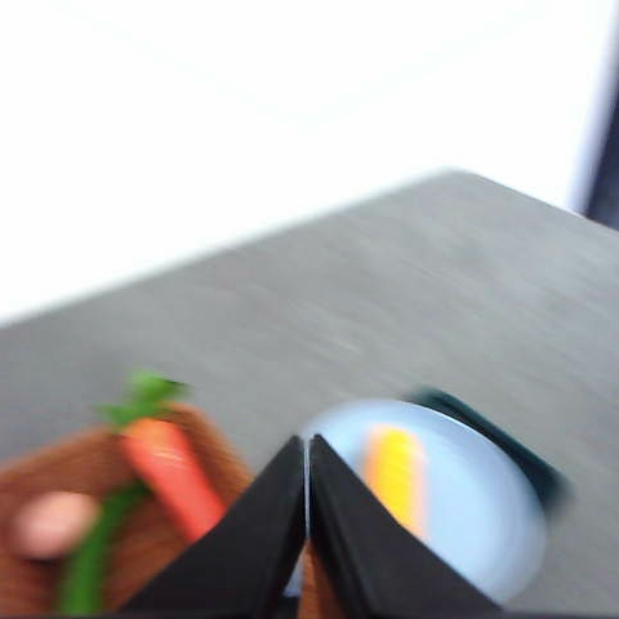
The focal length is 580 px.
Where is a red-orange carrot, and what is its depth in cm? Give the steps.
Position in the image: (156, 445)
Edges: (152, 489), (195, 456)
Size in the image = sqrt((195 - 152)^2 + (489 - 456)^2) = 54 px
Physical size: about 4.4 cm
Depth = focal length * physical size / size in the image = 580 * 4.4 / 54 = 47.3 cm
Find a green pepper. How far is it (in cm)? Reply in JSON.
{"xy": [81, 586], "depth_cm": 41.7}
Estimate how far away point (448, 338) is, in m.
0.73
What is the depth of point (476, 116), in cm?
111.7
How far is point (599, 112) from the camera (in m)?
1.36
